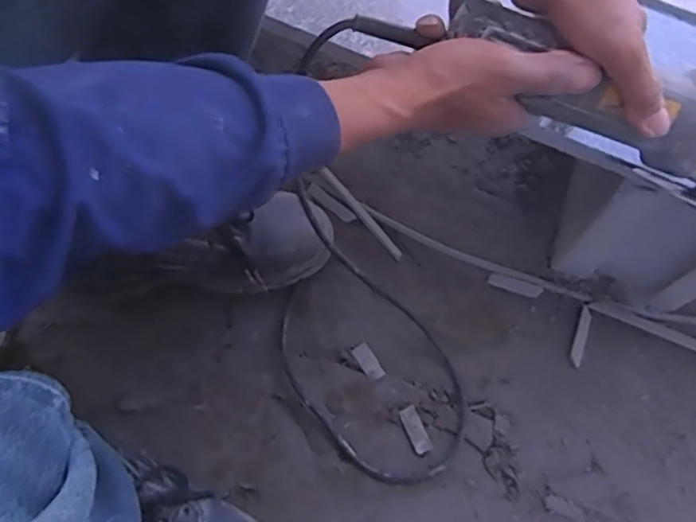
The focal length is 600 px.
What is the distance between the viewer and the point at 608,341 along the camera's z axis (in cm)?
64.6

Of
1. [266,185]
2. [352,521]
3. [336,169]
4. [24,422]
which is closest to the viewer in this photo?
[24,422]

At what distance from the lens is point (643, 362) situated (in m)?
0.639

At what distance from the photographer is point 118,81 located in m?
0.301

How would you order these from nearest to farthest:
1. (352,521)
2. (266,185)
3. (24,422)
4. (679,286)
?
(24,422) < (266,185) < (352,521) < (679,286)

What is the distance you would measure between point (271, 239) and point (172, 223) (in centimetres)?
30.5

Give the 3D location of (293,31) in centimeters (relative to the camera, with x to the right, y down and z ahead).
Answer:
(-4.9, -20.8, 54.6)

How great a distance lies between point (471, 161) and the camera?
763mm

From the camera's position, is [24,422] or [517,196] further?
[517,196]

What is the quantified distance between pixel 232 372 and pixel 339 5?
1.218 ft

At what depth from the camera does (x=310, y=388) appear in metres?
0.607

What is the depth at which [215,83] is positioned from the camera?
1.071 ft

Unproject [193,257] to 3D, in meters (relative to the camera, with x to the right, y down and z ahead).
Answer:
(-0.148, -0.003, 0.580)

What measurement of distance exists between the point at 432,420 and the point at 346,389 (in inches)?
3.54

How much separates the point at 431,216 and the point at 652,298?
0.847 ft

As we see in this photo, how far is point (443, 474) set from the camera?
1.906 ft

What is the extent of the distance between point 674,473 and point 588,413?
10.0 cm

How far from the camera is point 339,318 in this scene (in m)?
0.643

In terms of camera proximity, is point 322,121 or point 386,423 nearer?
point 322,121

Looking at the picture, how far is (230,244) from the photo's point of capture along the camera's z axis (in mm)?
589

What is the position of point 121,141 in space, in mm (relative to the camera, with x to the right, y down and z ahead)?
(-105, -56, 281)

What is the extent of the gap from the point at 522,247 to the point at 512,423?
0.210m

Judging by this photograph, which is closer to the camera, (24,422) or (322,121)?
(24,422)
